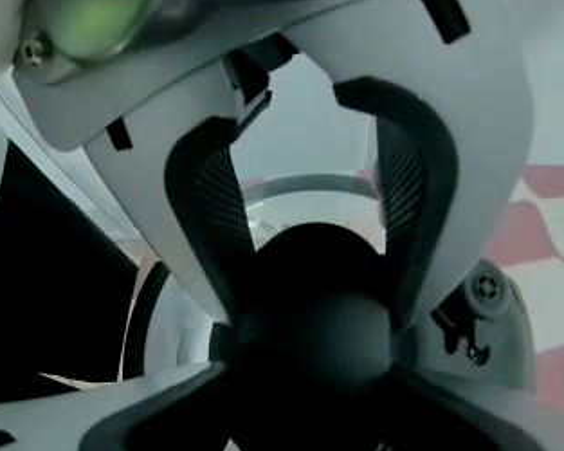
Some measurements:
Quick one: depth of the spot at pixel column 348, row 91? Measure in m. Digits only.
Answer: 0.061
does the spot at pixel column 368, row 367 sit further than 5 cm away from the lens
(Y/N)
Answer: Y
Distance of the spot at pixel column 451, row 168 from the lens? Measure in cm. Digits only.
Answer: 6.6
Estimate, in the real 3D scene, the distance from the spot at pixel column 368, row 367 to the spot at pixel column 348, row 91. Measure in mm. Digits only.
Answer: 72
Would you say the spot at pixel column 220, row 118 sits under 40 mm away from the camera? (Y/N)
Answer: N
